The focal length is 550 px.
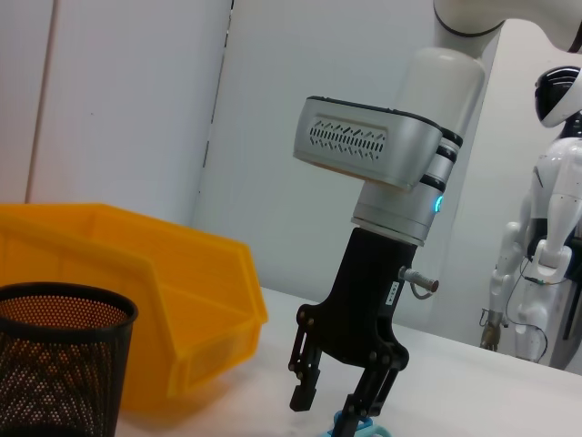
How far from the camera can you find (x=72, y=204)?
54.0 centimetres

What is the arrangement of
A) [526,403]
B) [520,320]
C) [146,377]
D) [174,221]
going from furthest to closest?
[520,320] → [174,221] → [526,403] → [146,377]

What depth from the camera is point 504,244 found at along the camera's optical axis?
7.342 ft

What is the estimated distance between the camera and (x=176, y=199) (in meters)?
0.829

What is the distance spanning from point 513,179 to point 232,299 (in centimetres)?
222.0

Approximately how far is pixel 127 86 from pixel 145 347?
35.2 centimetres

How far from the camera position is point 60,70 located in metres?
0.522

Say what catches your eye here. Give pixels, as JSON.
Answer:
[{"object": "blue handle", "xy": [360, 426]}]

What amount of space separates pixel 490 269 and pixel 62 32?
2.298 meters

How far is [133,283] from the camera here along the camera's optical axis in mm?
398

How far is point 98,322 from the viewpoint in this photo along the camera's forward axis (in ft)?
1.171

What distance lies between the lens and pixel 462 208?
8.268 feet

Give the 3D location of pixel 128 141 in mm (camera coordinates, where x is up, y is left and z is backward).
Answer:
(95, 186, -663)

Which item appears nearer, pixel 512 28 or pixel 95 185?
pixel 95 185

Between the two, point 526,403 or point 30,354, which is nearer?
point 30,354

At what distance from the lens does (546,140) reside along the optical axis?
240.3 cm

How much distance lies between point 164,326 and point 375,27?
1.943 ft

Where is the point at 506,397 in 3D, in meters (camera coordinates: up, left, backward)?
(-0.189, -0.238, -0.600)
